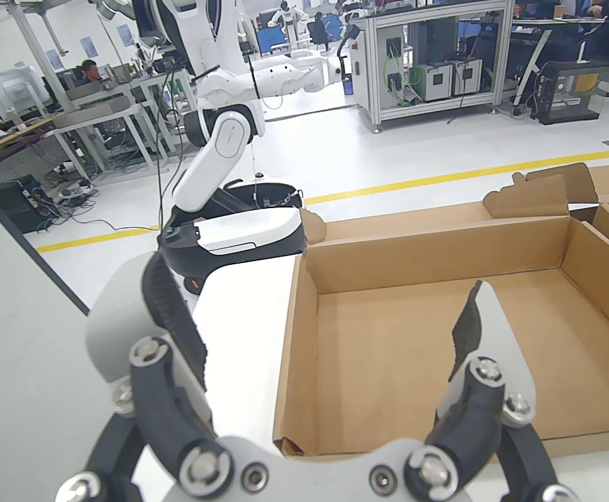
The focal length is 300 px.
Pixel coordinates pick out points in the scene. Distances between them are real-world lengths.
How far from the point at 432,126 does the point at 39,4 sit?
4653 millimetres

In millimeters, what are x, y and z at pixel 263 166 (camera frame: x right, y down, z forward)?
(-365, -757, 2753)

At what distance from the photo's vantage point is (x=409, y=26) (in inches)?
110.79

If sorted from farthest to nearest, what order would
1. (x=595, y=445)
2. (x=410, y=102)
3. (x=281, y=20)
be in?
1. (x=281, y=20)
2. (x=410, y=102)
3. (x=595, y=445)

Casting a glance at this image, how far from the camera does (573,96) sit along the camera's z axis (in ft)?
7.68

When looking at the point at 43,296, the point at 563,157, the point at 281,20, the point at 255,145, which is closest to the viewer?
the point at 43,296

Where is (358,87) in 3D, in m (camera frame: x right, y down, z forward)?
(0.544, -1.635, 3.054)

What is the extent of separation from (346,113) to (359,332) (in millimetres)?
3552

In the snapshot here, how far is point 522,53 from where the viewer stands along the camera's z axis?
253.8cm

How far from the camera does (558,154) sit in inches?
78.09

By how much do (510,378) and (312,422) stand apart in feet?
0.66

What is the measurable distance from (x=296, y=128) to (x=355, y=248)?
3.32 metres

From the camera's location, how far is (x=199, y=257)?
133.8 centimetres

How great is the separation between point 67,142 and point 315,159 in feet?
8.99

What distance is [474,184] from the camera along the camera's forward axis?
185.9cm

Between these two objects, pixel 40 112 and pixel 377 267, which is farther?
pixel 40 112

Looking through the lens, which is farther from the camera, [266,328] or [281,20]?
[281,20]

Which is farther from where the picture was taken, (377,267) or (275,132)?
(275,132)

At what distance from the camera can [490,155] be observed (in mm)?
2134

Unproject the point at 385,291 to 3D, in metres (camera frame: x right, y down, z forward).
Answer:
(0.100, 0.050, 0.368)

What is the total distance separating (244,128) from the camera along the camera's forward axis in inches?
48.40

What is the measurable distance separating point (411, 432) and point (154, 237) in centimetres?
218.6

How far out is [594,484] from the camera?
0.576ft
